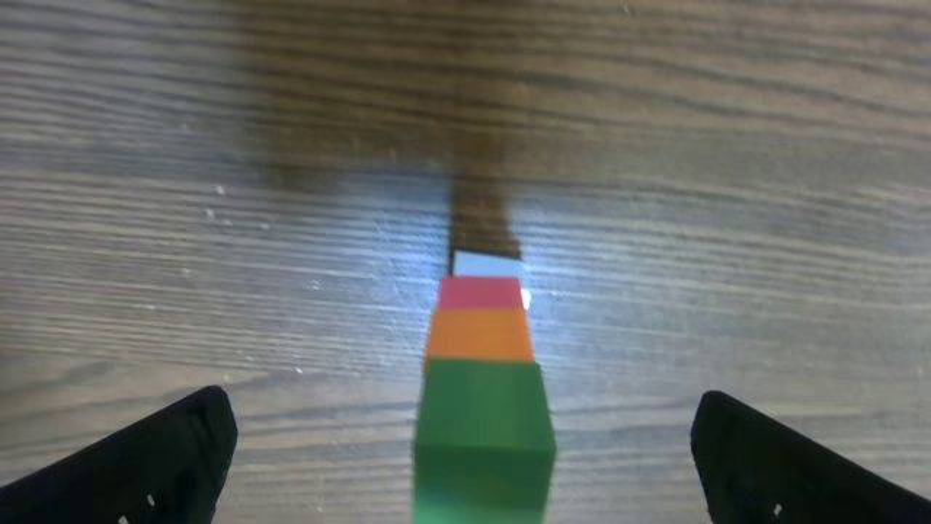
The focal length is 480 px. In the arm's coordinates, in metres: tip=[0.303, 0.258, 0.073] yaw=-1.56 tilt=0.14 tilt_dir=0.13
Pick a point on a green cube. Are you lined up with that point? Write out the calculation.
Green cube: at (483, 441)
Where the gripper would land: (465, 413)
Offset right in the image ≈ 0.004 m
Offset up in the image ≈ 0.005 m (as if seen from straight overhead; perspective puts the point's pixel below the landing spot)
Image right, in the arm's axes = (cos(yaw), sin(yaw)) = (cos(-1.56), sin(-1.56)) = (0.011, -1.000)
Image up, in the arm's axes = (-sin(yaw), cos(yaw)) = (1.000, 0.011)
Move = offset right × image right + offset up × image up = 0.004 × (0.011, -1.000) + 0.005 × (1.000, 0.011) = (0.005, -0.004) m
New position = tip + move = (0.303, 0.258) + (0.005, -0.004) = (0.308, 0.254) m
Distance to move = √(0.005² + (-0.004)²) = 0.006 m
Lined up (within 0.02 m)? 0.006 < 0.02, so yes
